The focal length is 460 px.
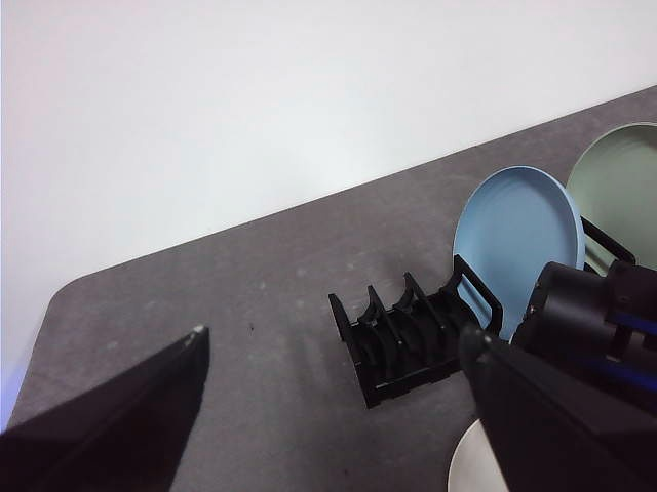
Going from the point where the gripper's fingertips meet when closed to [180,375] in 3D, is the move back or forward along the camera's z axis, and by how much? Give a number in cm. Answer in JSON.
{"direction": "back", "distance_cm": 2.6}

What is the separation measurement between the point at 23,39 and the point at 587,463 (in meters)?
0.835

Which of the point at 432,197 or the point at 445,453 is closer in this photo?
the point at 445,453

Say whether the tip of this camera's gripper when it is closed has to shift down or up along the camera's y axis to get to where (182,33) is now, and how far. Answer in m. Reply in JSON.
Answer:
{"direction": "up", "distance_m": 0.351}

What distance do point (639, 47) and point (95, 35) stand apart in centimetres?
96.5

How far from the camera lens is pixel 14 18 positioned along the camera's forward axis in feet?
2.138

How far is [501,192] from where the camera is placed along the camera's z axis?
0.569m

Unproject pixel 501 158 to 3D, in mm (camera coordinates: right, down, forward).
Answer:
(310, -167, 879)

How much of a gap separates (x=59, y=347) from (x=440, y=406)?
58.6cm

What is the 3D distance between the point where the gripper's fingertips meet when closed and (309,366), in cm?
48.7

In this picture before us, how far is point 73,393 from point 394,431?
449mm

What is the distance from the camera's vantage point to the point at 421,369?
54.0 cm

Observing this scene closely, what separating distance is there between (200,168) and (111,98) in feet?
0.569

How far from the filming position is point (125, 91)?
0.733m

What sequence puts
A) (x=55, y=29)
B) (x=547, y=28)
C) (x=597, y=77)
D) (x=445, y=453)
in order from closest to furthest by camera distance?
(x=445, y=453)
(x=55, y=29)
(x=547, y=28)
(x=597, y=77)

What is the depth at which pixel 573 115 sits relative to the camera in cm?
94.2

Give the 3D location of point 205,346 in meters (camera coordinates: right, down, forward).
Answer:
(-0.036, 0.028, 0.129)

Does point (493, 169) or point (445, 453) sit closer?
point (445, 453)

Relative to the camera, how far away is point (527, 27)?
828 mm

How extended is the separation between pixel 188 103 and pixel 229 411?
490mm

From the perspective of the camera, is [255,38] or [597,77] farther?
[597,77]

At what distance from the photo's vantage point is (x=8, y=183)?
75.8 cm

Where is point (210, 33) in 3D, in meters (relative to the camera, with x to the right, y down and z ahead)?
(-0.192, -0.329, 0.719)

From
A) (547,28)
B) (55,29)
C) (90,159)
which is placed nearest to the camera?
(55,29)

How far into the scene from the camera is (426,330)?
0.576m

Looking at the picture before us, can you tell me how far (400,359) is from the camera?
21.58 inches

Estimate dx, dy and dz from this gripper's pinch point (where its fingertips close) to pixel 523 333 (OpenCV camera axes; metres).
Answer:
(0.112, 0.025, 0.147)
